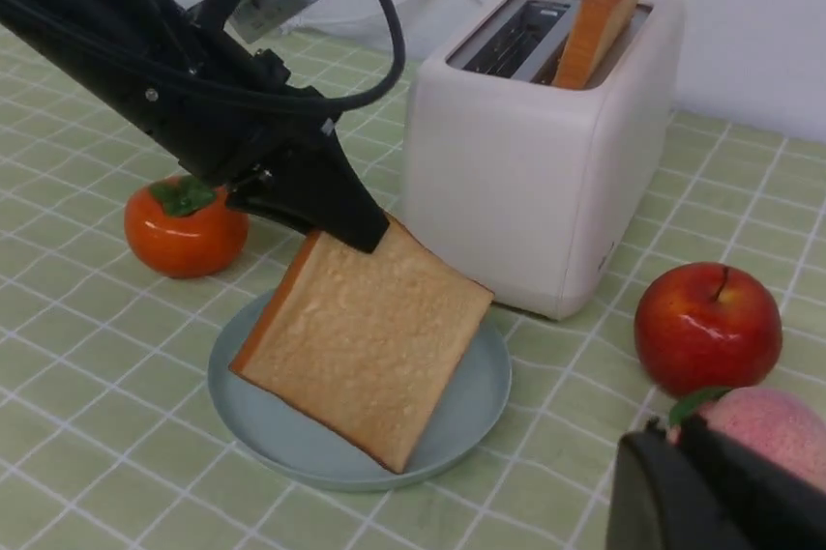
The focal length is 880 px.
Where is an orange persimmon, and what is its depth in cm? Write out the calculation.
Pixel: (187, 233)
Endpoints: (127, 202), (239, 253)
Apparent span = sqrt((239 - 127)^2 + (253 - 202)^2) = 123 px
Real span: about 8.9 cm
Depth = focal length * real span / apparent span = 880 * 8.9 / 123 = 63.7 cm
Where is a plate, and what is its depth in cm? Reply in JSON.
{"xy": [285, 439], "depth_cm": 52.2}
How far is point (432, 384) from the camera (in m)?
0.482
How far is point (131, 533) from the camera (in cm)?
48.0
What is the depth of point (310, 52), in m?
0.975
